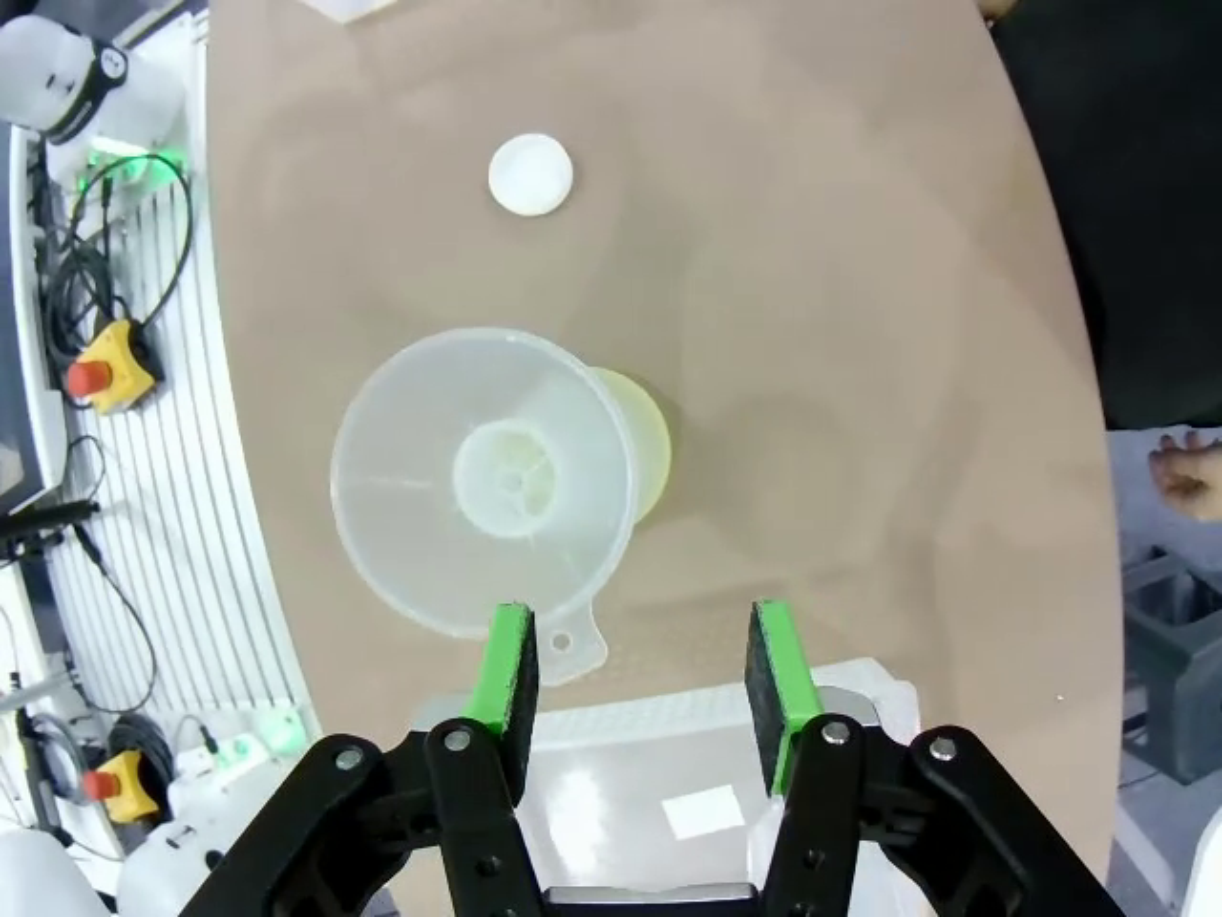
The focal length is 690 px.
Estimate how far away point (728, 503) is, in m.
0.419
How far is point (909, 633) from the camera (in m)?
0.408
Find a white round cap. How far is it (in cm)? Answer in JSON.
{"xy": [531, 167], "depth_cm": 41.2}
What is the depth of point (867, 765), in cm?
9.6
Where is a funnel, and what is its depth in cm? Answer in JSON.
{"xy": [485, 463], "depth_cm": 27.0}
